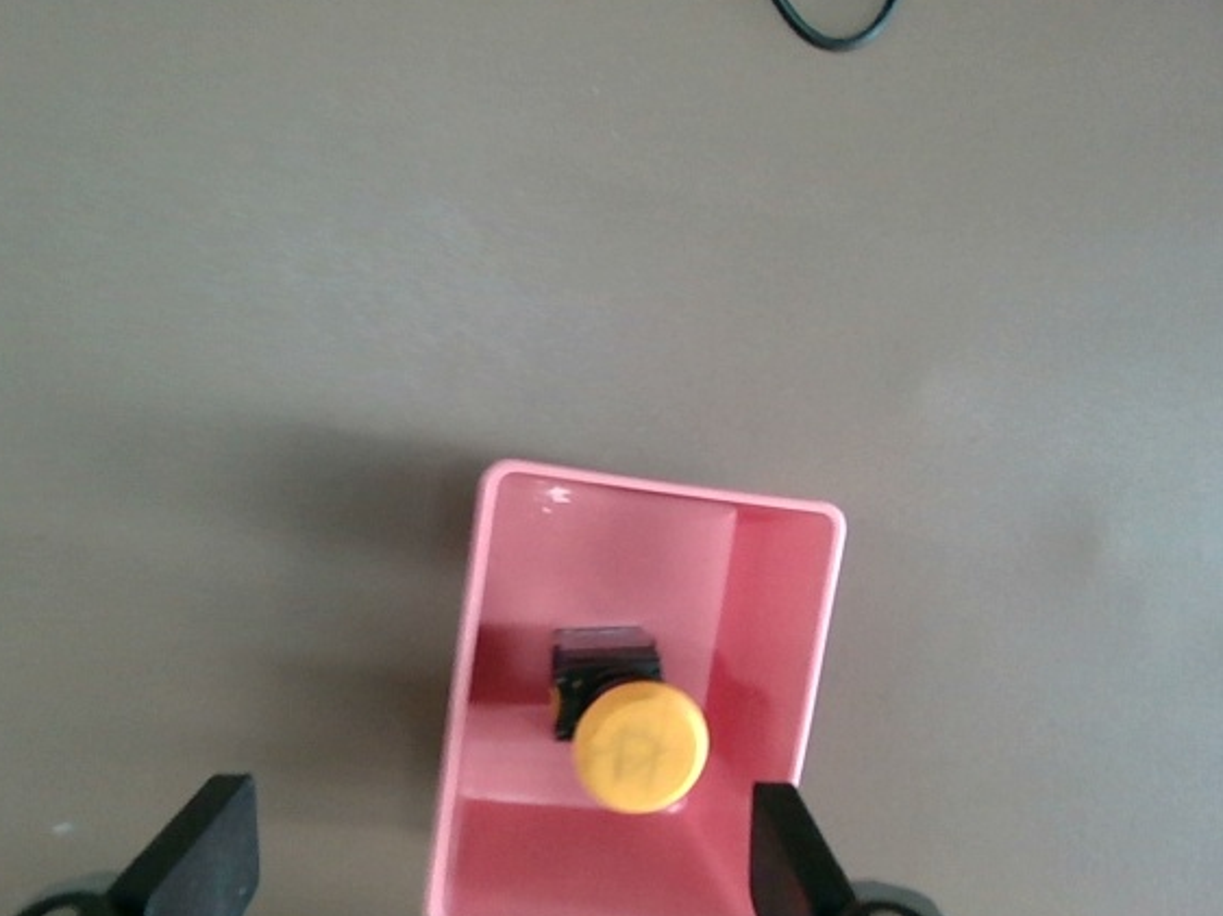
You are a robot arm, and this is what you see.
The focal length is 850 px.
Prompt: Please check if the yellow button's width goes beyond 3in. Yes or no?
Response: No.

